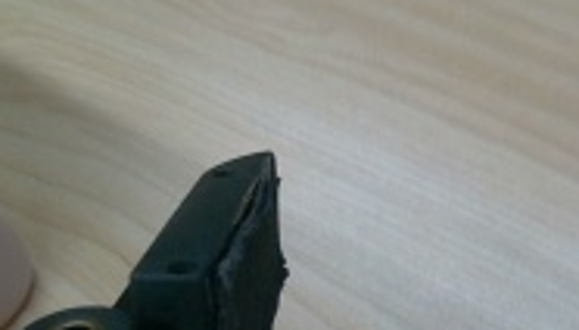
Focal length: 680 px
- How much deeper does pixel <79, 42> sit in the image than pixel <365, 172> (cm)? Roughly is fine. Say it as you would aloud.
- Eight centimetres
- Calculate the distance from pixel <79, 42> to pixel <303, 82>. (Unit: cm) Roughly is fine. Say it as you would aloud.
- Eleven centimetres
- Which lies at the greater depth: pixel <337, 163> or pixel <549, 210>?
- Pixel <337, 163>
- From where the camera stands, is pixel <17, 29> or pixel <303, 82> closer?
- Pixel <303, 82>
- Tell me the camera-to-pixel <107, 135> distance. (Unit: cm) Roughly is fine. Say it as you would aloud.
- Twenty-eight centimetres
